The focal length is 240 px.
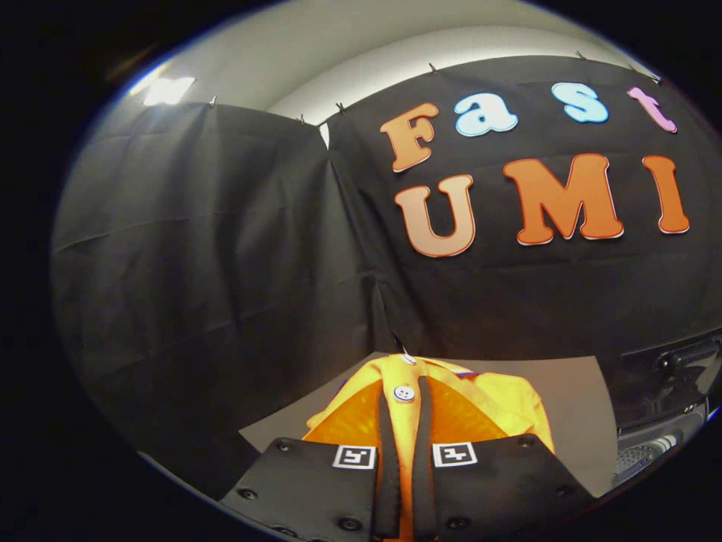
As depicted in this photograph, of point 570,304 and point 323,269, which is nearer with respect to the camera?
point 570,304

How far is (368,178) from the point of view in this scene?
3.354 feet

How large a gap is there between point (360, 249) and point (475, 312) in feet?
1.852

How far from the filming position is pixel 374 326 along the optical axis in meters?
1.030

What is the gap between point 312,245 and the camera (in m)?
0.889

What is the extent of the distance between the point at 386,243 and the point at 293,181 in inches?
19.51

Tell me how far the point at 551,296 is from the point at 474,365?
490 millimetres

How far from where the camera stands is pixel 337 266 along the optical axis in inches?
37.60

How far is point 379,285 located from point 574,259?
79.1cm

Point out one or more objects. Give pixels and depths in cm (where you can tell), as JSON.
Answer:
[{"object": "light", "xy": [166, 90]}, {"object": "orange garment", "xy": [489, 403]}, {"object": "grey table", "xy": [572, 421], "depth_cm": 13.3}, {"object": "washing machine", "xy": [659, 440]}, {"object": "white button", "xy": [404, 393]}]

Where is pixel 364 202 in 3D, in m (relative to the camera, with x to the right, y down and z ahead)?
(0.007, -0.356, 1.061)

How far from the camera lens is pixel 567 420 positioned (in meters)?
0.141

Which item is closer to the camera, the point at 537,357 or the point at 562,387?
the point at 562,387

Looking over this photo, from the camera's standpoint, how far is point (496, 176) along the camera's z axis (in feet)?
2.173

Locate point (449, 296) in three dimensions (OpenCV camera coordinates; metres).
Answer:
(0.339, 0.113, 0.889)

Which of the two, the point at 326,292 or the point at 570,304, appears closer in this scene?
the point at 570,304

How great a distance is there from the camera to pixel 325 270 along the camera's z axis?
2.993 feet

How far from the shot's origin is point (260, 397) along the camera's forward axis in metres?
0.639
